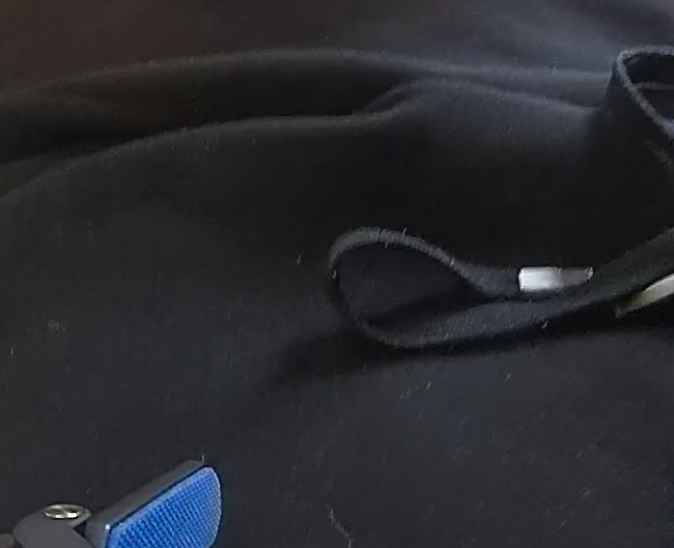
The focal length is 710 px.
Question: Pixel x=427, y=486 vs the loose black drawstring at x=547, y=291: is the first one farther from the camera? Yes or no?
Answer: no

